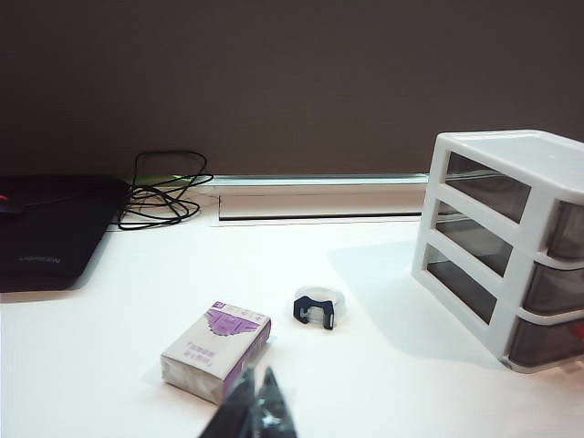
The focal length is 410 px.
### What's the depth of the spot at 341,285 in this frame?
The distance from the camera to the spot at 341,285 is 44.0 cm.

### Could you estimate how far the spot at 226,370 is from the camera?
In this image, the depth of the spot at 226,370 is roughly 29.0 cm.

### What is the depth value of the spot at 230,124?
Judging by eye, the spot at 230,124 is 63.8 cm from the camera.

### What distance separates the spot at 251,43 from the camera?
Measured from the camera, the spot at 251,43 is 58.9 cm away.

